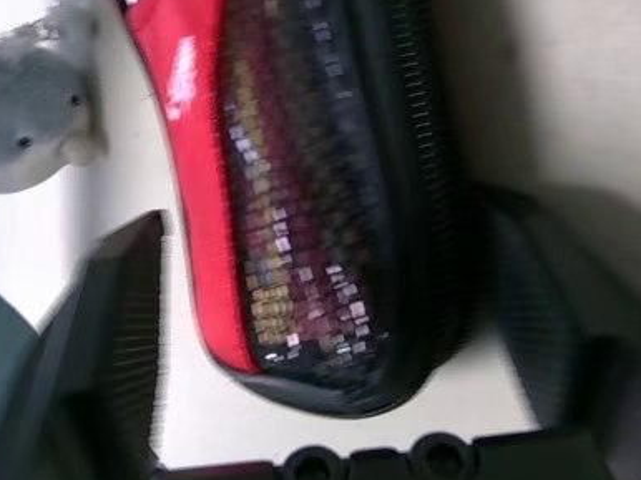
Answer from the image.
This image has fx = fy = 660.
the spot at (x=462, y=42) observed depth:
13cm
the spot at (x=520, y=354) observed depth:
11cm
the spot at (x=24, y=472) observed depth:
8cm
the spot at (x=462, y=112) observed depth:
13cm
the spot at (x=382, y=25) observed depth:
11cm
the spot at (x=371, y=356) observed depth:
13cm
